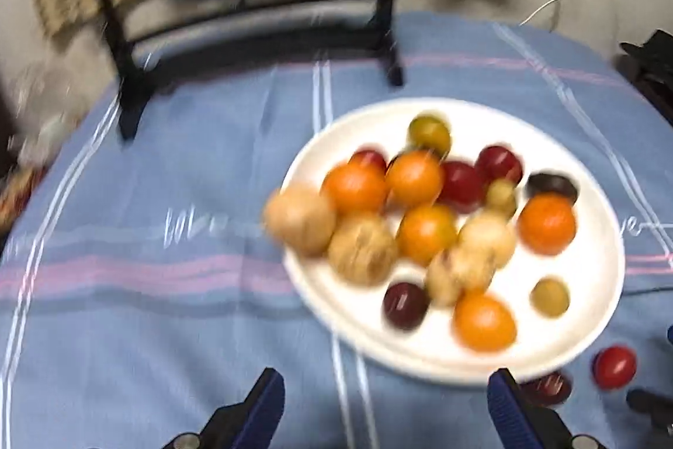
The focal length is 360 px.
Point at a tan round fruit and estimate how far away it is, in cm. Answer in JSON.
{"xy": [298, 215], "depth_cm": 19.4}
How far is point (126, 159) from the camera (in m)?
0.302
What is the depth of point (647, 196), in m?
0.298
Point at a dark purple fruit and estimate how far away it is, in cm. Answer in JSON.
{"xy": [541, 181], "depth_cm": 25.5}
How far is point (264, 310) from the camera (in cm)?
22.4
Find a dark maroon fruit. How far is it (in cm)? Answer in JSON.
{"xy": [405, 305], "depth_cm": 19.9}
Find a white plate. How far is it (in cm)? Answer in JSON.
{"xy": [590, 265], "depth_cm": 24.0}
